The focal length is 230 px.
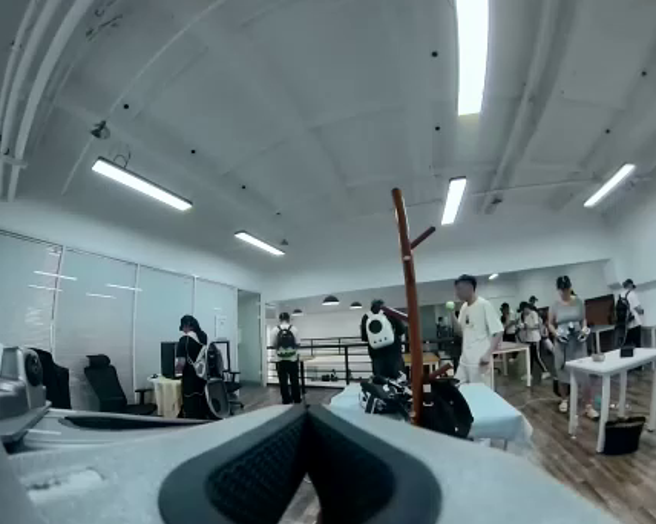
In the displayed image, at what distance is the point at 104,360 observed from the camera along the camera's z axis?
1897 millimetres

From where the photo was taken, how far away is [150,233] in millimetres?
3108

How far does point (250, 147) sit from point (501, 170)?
3.765 metres

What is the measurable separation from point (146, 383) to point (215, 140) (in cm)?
339.5

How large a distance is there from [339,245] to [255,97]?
3467mm

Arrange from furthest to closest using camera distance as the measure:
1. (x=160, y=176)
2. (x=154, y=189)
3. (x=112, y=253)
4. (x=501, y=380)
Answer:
(x=501, y=380) → (x=160, y=176) → (x=112, y=253) → (x=154, y=189)

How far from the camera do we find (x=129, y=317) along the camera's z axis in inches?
97.39

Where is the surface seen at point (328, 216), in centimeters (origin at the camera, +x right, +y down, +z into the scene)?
(2.0, -93.4, 478.0)

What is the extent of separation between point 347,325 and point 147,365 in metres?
4.123

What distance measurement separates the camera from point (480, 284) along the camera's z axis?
4712 mm

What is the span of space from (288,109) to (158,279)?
9.842 feet

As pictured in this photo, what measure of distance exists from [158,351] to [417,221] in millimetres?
5283

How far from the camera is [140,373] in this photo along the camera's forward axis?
7.638 ft

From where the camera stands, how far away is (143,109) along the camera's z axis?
76.67 inches

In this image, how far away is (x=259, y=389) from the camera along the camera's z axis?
4281mm

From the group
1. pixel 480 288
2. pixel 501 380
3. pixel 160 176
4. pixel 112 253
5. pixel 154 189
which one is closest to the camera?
pixel 154 189

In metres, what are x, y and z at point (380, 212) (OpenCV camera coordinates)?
(1.079, -1.024, 4.711)

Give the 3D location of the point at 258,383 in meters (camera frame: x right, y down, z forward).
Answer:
(-1.519, 2.665, 4.512)

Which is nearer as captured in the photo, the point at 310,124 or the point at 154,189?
the point at 154,189

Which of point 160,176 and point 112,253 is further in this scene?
point 160,176

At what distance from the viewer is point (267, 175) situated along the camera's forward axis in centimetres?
346.7

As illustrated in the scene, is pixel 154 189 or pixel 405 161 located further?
pixel 405 161

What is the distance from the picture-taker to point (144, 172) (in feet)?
9.130
